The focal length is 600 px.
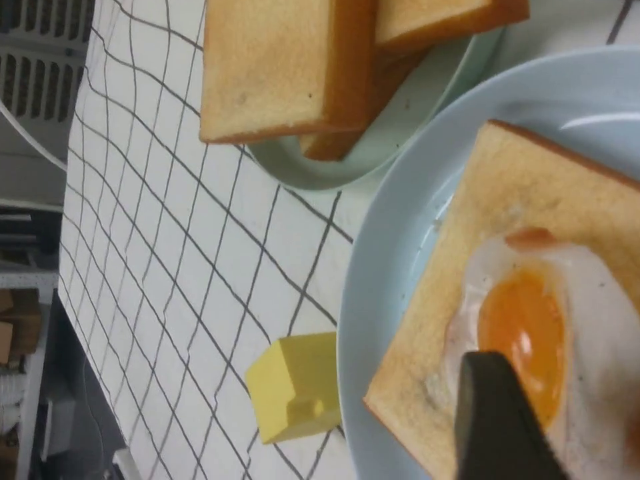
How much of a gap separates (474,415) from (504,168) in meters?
0.105

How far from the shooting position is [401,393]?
21.1 cm

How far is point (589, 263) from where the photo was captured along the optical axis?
0.123 m

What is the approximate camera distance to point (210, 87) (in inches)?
10.33

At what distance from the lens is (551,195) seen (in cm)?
16.7

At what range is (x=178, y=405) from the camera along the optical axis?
0.413 m

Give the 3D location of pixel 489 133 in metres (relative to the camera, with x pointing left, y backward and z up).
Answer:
(-0.051, -0.183, 0.032)

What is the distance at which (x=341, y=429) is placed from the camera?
0.267 metres

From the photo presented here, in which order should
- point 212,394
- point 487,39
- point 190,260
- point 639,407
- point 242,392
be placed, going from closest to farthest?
point 639,407, point 487,39, point 242,392, point 212,394, point 190,260

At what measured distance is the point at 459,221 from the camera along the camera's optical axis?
0.631ft

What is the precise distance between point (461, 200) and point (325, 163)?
0.097 m

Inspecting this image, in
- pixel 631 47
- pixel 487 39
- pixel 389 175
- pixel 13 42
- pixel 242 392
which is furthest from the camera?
pixel 13 42

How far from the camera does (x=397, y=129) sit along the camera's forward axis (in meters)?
0.239

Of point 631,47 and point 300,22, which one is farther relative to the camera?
point 300,22

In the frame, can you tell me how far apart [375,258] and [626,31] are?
0.369 ft

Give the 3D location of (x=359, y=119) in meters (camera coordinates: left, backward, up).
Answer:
(-0.013, -0.201, 0.040)

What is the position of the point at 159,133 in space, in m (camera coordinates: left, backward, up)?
(0.122, -0.463, 0.081)

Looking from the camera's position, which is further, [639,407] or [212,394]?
[212,394]

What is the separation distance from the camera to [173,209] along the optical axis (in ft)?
1.422

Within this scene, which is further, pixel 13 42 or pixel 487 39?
pixel 13 42

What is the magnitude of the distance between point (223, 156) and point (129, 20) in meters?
0.226

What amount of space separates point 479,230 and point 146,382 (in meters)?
0.350

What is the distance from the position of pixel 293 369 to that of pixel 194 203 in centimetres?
19.2
